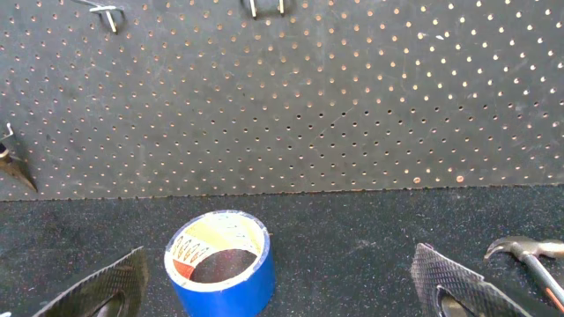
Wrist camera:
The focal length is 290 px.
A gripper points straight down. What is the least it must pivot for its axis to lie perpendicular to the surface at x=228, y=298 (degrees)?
89 degrees
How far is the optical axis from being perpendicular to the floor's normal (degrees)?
30 degrees
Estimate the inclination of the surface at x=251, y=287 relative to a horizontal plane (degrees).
90 degrees
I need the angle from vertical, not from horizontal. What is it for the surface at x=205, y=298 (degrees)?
2 degrees
